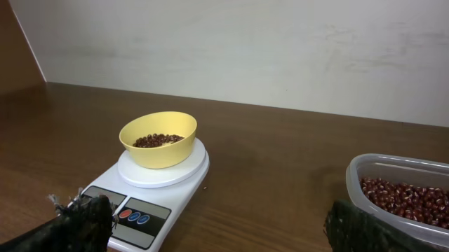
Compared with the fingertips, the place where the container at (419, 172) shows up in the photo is higher.
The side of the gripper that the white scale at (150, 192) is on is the left.
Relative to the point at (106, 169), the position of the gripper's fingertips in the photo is lower.
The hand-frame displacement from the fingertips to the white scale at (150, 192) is 10.3 cm left, 14.8 cm down and 17.9 cm forward.
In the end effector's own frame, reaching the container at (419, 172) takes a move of 24.4 cm right, 9.9 cm down and 16.1 cm forward.
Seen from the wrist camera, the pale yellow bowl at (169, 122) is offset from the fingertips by 9.7 cm left.
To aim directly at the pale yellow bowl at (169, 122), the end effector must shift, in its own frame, down.
